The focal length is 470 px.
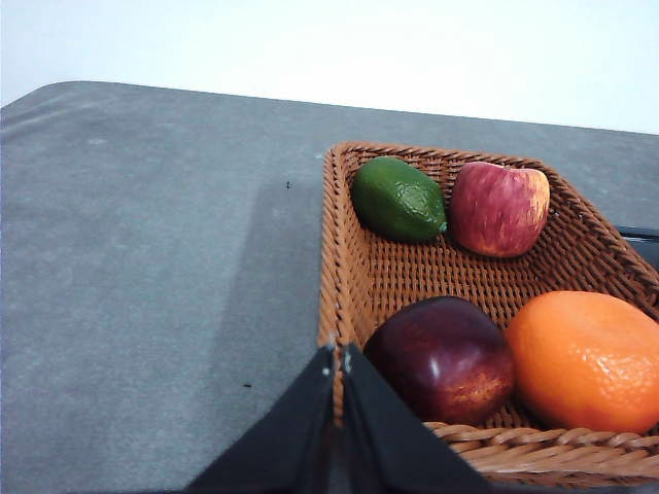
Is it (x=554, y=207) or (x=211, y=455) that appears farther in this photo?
(x=554, y=207)

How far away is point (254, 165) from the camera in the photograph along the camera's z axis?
0.492 m

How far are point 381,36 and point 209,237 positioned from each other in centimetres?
42.4

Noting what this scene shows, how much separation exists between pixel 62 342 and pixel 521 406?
255mm

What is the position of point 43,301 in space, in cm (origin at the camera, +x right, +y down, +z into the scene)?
(-18.7, 3.4, 29.4)

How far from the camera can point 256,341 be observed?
0.286 metres

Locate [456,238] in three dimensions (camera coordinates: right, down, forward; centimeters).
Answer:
(8.8, -0.6, 36.0)

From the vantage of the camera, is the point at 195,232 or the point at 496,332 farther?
the point at 195,232

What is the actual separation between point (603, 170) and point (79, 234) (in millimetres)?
578

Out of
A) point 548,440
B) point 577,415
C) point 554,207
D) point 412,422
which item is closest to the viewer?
point 412,422

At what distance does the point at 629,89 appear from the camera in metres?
0.695

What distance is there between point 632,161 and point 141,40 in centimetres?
67.9

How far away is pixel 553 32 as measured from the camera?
0.648 m

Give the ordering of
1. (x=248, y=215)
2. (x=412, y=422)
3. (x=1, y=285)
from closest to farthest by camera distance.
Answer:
(x=412, y=422)
(x=1, y=285)
(x=248, y=215)

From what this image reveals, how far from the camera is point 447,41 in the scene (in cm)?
65.2

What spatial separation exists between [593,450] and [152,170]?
1.396ft

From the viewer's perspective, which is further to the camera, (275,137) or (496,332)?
(275,137)

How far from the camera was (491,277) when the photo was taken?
0.349m

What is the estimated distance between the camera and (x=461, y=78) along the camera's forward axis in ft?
2.232

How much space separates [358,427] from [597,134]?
2.486ft

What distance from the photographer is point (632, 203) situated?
51.2 cm

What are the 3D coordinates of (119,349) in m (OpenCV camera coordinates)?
(-0.127, 0.059, 0.269)

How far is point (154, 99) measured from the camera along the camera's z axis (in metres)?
0.636
